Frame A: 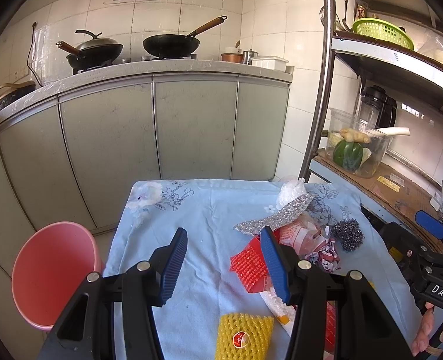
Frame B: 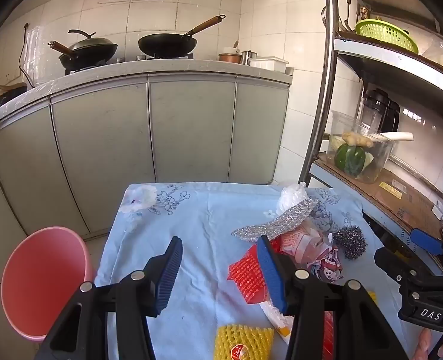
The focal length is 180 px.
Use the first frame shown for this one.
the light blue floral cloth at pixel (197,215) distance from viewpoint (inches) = 12.7
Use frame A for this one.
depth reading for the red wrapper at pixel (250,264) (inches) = 6.8
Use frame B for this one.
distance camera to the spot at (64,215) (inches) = 23.7
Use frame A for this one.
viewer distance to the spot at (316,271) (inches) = 2.6
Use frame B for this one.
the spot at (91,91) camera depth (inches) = 18.9
